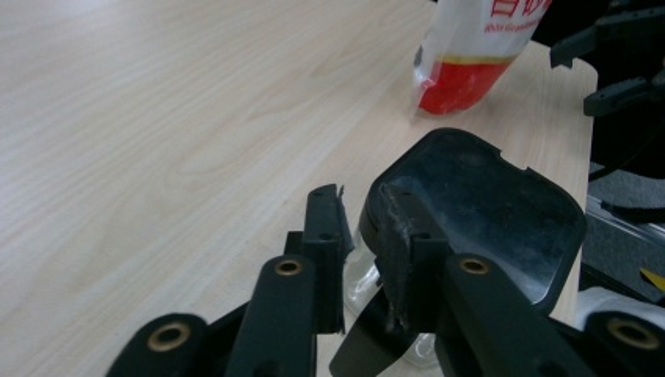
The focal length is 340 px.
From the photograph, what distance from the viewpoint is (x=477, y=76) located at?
262 millimetres

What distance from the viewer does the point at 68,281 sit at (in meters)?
0.172

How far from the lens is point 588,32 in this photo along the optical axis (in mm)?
320

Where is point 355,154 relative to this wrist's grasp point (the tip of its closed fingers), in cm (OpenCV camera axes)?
(0.8, -3.4, 14.8)

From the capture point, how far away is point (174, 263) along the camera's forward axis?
0.187 meters

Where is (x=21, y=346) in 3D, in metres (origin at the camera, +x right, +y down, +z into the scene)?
(-0.140, 0.071, 0.152)

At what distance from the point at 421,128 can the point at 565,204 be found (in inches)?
6.37

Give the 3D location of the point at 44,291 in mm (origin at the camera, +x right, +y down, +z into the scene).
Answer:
(-143, 51, 168)

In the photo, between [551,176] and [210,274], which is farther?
[551,176]

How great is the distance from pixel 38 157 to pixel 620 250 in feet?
4.122

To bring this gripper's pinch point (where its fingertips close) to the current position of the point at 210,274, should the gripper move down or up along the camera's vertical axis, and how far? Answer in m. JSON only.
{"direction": "down", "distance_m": 0.039}

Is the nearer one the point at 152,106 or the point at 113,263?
the point at 113,263

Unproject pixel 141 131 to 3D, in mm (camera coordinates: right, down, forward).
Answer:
(-137, -41, 243)

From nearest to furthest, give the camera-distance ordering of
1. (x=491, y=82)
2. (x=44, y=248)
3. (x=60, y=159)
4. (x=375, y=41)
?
(x=44, y=248), (x=60, y=159), (x=491, y=82), (x=375, y=41)

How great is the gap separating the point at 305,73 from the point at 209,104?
0.096m

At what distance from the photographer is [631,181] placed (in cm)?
112.6

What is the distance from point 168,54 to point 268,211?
7.66 inches

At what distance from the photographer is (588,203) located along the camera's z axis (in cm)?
102.1

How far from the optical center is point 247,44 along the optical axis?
0.336 metres

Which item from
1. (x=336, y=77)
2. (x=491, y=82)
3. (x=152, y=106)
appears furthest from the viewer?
(x=336, y=77)

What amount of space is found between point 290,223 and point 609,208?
1.172m

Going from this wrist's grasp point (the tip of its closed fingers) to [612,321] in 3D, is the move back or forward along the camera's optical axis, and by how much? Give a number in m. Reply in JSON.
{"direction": "back", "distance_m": 0.054}

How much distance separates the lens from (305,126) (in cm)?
27.3

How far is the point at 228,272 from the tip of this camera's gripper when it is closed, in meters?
0.108

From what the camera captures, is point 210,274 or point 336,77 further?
point 336,77

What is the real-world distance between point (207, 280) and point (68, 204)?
0.321 feet

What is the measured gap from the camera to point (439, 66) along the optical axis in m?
0.256
